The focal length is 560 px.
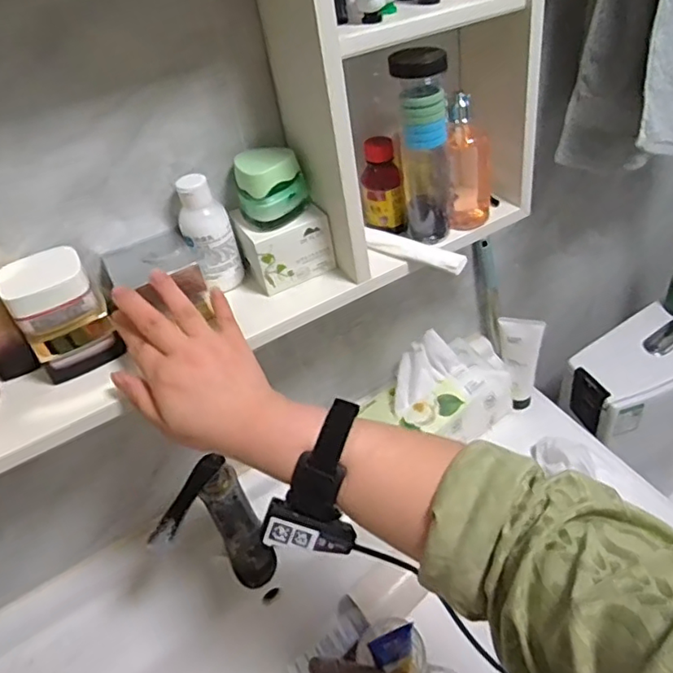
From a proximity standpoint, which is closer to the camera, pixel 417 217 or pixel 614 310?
pixel 417 217

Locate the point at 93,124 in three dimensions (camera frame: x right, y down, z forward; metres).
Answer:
(-0.198, -0.178, 0.457)

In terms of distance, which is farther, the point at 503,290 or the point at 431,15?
the point at 503,290

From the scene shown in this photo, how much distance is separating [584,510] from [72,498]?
0.577 meters

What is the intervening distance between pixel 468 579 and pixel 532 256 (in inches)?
25.10

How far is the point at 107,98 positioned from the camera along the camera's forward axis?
1.475 ft

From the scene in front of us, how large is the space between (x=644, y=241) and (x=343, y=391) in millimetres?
642

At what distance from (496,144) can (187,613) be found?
684 mm

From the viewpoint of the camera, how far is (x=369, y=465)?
1.361 ft

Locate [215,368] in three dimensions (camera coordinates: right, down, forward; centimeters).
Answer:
(-9.2, 2.0, 44.8)

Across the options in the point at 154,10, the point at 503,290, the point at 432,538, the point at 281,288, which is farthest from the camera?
the point at 503,290

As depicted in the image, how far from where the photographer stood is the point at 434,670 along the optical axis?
694 millimetres

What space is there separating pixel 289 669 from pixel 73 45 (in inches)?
28.94

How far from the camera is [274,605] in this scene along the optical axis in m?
0.778

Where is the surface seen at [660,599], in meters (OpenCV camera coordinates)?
(0.152, 0.120, 0.266)

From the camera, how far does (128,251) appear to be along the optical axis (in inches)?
20.67

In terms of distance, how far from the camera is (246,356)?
47.5 centimetres

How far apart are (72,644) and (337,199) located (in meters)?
0.593

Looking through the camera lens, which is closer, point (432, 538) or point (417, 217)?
point (432, 538)

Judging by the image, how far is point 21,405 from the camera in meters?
0.505

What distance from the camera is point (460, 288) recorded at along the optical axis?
0.826 metres

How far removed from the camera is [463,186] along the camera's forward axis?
1.932 ft

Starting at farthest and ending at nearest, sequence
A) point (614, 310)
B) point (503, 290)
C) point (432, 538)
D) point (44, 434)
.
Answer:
point (614, 310) → point (503, 290) → point (44, 434) → point (432, 538)
